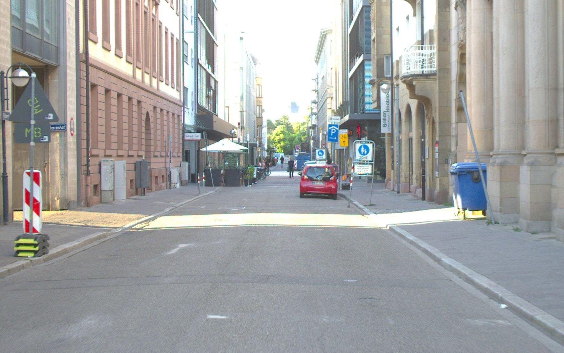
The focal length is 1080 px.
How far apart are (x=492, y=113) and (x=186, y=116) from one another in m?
35.6

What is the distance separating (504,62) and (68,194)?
13.9m

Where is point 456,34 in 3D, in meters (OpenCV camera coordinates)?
(5.62, -4.52, 34.76)

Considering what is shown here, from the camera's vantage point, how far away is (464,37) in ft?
112

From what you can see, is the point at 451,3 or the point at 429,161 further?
the point at 429,161

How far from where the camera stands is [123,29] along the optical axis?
40396 millimetres

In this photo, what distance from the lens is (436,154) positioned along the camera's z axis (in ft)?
124

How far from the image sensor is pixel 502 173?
24.8m

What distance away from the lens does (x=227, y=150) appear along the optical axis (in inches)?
2765

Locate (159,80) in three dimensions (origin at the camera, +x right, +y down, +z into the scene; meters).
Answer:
(-5.69, -4.41, 50.35)

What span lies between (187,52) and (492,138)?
3836 cm

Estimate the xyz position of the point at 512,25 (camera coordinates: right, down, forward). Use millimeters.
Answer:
(5086, -3297, 23898)

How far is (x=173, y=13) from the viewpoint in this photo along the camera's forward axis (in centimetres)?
5610

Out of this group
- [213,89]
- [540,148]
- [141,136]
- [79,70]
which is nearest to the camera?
[540,148]

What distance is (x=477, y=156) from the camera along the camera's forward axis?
28362 mm

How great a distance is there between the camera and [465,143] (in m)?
34.1

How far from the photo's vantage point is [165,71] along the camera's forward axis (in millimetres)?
53000

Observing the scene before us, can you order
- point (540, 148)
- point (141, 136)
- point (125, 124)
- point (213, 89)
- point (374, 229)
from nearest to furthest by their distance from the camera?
1. point (540, 148)
2. point (374, 229)
3. point (125, 124)
4. point (141, 136)
5. point (213, 89)

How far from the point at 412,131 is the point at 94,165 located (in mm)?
19436

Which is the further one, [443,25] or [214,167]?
[214,167]

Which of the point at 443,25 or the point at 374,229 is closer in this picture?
the point at 374,229

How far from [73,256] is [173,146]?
36722mm

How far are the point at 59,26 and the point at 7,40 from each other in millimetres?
6646
